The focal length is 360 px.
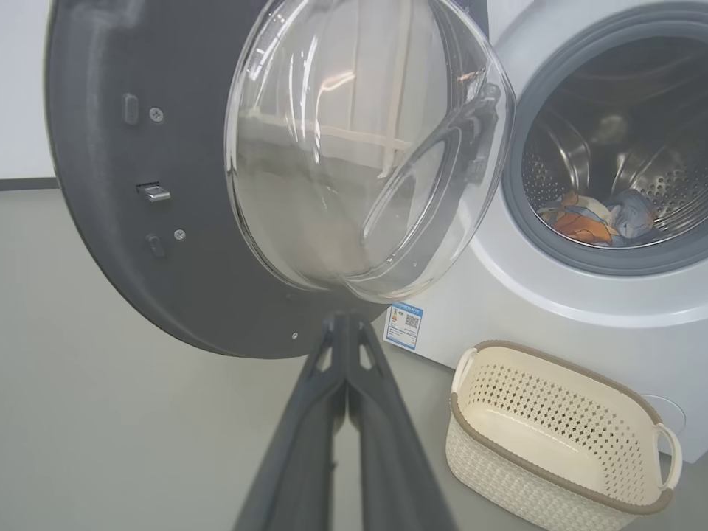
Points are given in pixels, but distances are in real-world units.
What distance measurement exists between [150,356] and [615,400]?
2.710 ft

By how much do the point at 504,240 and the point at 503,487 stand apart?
33.9 centimetres

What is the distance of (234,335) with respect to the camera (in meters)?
0.28

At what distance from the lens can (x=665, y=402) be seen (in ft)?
1.73

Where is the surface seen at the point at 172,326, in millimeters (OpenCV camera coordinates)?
(-119, 40, 237)

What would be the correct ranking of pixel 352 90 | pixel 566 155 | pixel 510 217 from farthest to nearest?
pixel 566 155 → pixel 510 217 → pixel 352 90

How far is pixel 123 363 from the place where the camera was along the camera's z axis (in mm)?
696

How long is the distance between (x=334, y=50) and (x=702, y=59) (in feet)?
1.43

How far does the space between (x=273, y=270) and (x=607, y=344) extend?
52.6cm

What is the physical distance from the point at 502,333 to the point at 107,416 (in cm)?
68.0

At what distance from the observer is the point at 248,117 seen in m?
0.21

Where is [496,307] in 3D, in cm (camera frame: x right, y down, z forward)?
(23.6, 7.0, 59.4)

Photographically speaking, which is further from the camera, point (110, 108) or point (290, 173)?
point (290, 173)

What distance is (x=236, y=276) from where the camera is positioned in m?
0.25

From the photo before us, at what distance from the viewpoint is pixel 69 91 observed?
0.16 metres

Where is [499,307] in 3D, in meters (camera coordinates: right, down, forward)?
(0.240, 0.071, 0.591)

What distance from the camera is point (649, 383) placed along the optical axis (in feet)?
1.73

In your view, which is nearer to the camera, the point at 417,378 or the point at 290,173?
the point at 290,173

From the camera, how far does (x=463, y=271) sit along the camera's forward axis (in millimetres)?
587

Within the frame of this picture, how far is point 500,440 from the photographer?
23.82 inches

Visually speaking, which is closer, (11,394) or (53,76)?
(53,76)

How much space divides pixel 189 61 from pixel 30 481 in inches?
25.35

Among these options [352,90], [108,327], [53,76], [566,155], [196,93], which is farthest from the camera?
[108,327]
